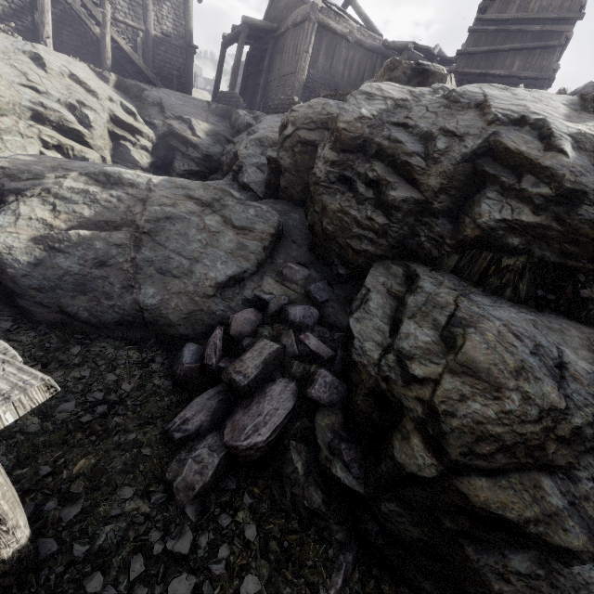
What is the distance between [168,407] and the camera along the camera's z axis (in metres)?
4.91

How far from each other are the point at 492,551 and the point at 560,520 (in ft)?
2.46

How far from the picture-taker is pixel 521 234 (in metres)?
4.45

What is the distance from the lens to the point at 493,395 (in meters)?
3.20

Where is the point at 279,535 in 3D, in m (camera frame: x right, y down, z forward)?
(-0.22, 2.98, 3.72)

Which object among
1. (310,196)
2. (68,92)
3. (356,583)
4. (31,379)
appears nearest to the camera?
(31,379)

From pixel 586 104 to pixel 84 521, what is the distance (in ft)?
31.8

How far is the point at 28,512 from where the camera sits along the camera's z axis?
329cm

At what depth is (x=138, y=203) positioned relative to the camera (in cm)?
657

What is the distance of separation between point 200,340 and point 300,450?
2.87 m

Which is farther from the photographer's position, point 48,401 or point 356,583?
point 48,401

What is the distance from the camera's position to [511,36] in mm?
12023

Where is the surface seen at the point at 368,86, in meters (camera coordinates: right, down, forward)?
(1.58, -4.67, 6.59)

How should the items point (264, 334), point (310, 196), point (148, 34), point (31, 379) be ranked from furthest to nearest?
point (148, 34) → point (310, 196) → point (264, 334) → point (31, 379)

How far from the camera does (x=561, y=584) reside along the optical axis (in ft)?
9.52

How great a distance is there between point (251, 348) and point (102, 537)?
2908 millimetres

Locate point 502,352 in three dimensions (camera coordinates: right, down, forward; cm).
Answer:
(236, 63, 340)

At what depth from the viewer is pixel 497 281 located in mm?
4598

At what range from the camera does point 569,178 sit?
13.5 ft

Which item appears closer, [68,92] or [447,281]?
[447,281]

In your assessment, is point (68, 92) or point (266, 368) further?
point (68, 92)

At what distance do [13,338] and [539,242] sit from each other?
8953 millimetres

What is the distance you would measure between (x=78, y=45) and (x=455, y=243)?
21620mm
